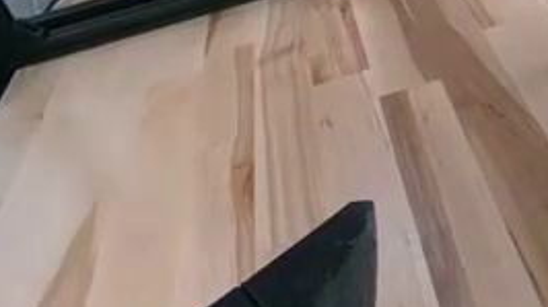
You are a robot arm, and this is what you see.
Along the camera's viewing axis, the surface at (260, 217) is 409 millimetres out.
Along the camera's viewing axis, the surface at (149, 134) is 524 millimetres out.
Along the camera's viewing axis, the surface at (159, 252) is 416 millimetres out.
Along the camera's viewing axis, the surface at (19, 235) is 478 millimetres out.
